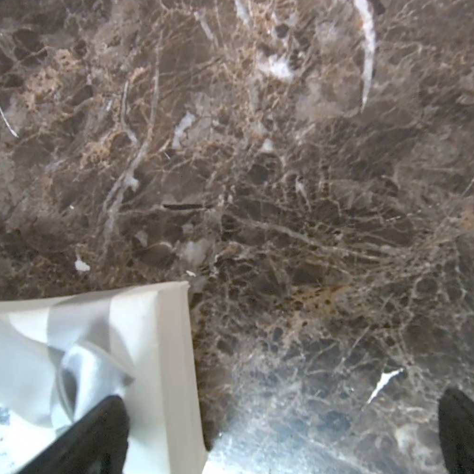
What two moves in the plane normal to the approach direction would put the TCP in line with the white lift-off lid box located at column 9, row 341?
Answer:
Left by 0.087 m and up by 0.013 m
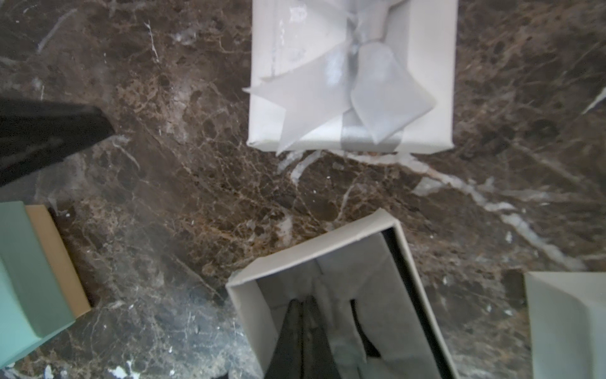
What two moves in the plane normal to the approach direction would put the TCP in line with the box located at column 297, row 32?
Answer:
Left by 0.002 m and up by 0.100 m
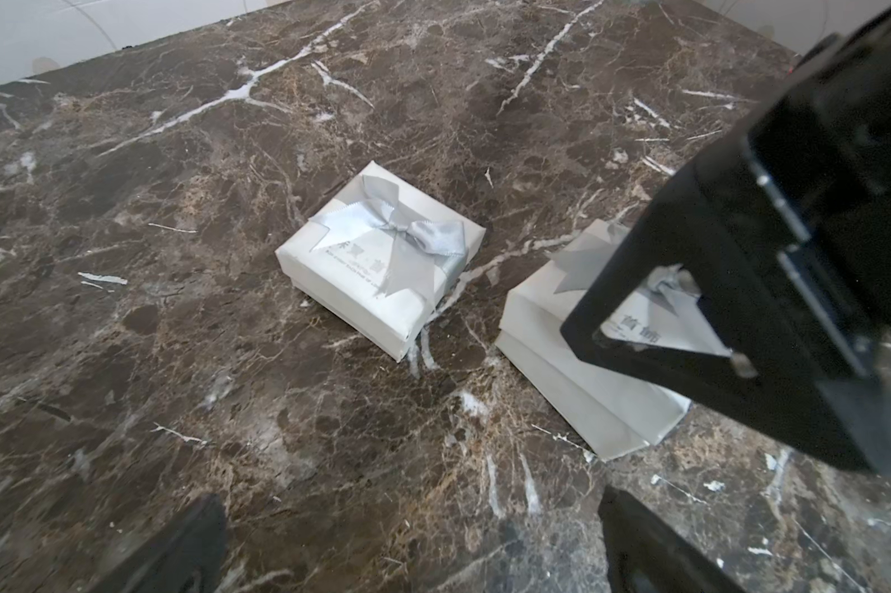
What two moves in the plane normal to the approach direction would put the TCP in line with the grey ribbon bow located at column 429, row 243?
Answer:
Right by 0.008 m and up by 0.029 m
